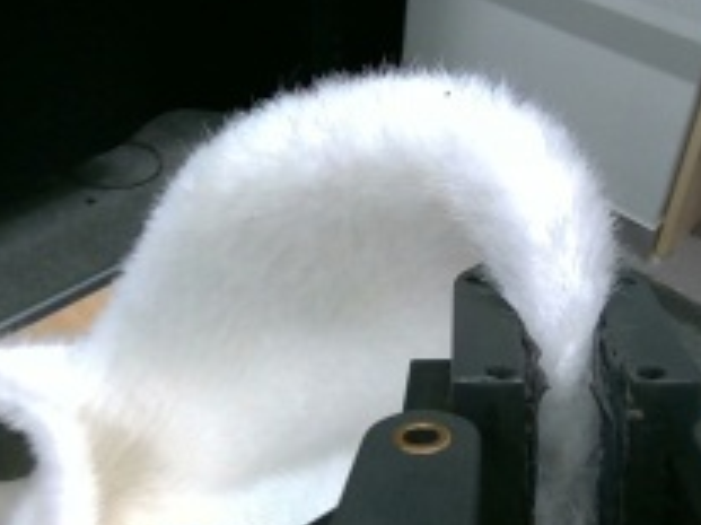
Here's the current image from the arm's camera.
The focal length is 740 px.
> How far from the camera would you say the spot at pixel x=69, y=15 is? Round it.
149 centimeters
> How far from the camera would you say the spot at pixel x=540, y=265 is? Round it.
10 centimeters
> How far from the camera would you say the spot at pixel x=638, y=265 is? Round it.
147 centimeters
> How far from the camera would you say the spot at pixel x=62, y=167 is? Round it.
167 centimeters
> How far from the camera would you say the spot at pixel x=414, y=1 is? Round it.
166 centimeters
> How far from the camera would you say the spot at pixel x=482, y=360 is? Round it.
8 centimeters
